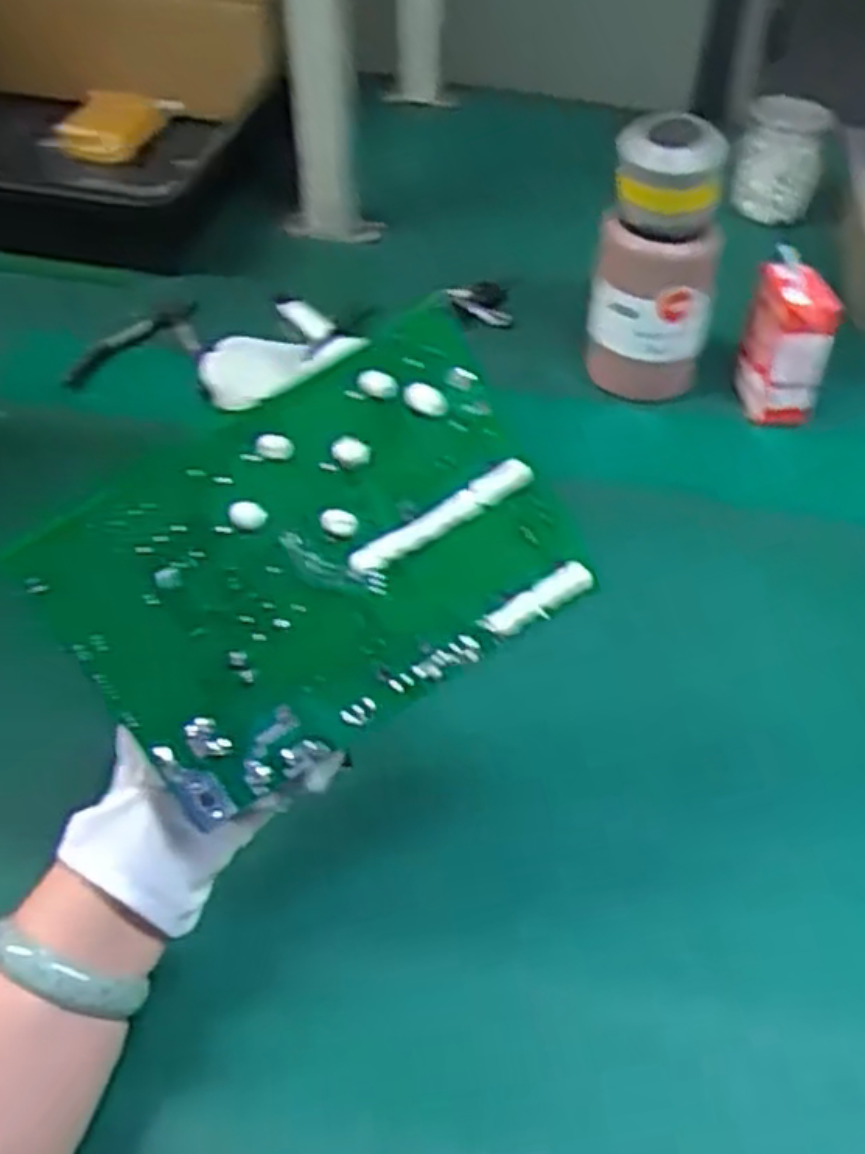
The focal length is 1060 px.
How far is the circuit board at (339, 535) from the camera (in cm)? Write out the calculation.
Edge pixels: (104, 701), (506, 436)
True size: about 19.3 cm
Size in the image = sqrt((506 - 104)^2 + (701 - 436)^2) = 481 px
Distance from the camera = focal length * true size / size in the image = 1060 * 19.3 / 481 = 42.5 cm
